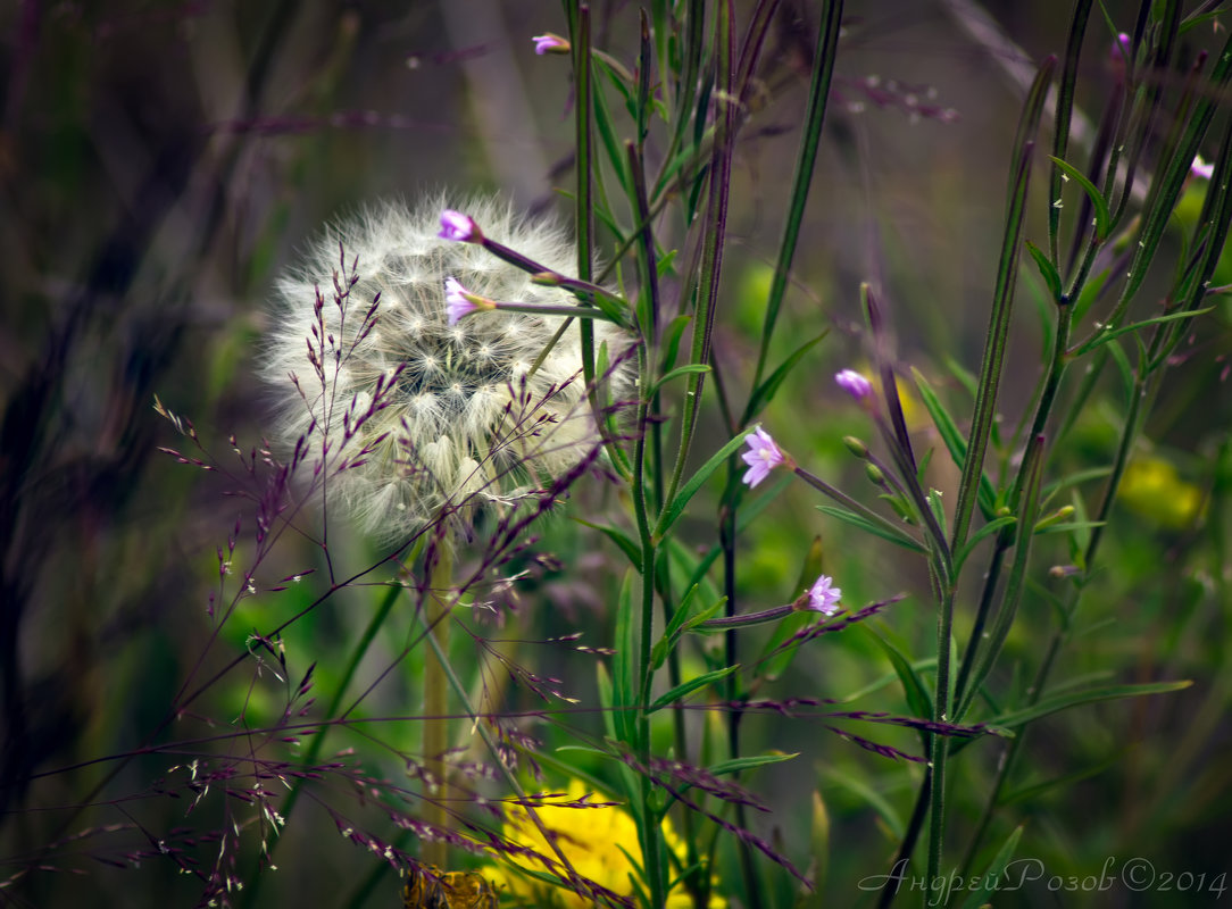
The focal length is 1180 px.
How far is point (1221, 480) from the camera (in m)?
0.21
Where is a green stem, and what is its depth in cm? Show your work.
Position in the image: (438, 700)
Edges: (435, 865), (442, 540)
Span in pixels = √((442 − 435)² + (865 − 540)²) = 325 px
Actual span ≈ 4.9 cm
Depth = focal length × actual span / span in pixels = 1180 × 4.9 / 325 = 17.8 cm
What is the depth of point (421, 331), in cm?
18.3
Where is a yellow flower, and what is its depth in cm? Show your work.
Position in the image: (1159, 493)
Edges: (1125, 470), (1197, 515)
Span in pixels = √((1197 − 1125)² + (515 − 470)²) = 85 px
Actual span ≈ 1.8 cm
Depth = focal length × actual span / span in pixels = 1180 × 1.8 / 85 = 25.0 cm
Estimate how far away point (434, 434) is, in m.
0.17
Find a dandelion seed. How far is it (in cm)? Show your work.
Position in the image: (430, 366)
Edges: (317, 240), (539, 486)
Span in pixels = √((539 − 317)² + (486 − 240)²) = 331 px
Actual span ≈ 5.0 cm
Depth = focal length × actual span / span in pixels = 1180 × 5.0 / 331 = 17.8 cm
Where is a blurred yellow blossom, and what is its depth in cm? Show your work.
Position in the image: (583, 851)
Edges: (504, 836), (714, 881)
Span in pixels = √((714 − 504)² + (881 − 836)²) = 215 px
Actual span ≈ 3.2 cm
Depth = focal length × actual span / span in pixels = 1180 × 3.2 / 215 = 17.6 cm
